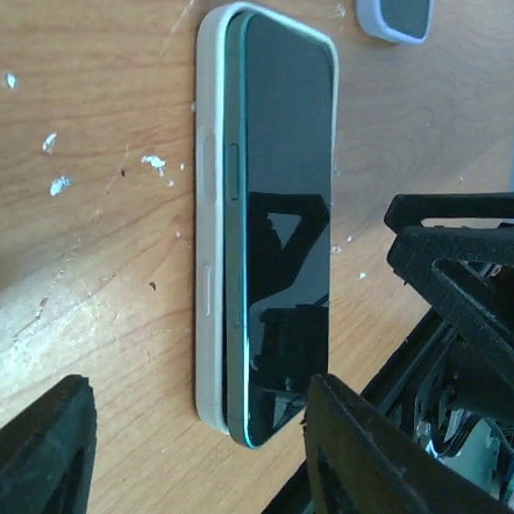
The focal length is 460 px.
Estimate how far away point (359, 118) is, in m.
0.239
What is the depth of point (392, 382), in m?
0.325
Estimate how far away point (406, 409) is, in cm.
33.7
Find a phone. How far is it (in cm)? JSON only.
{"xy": [282, 63], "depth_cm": 15.6}
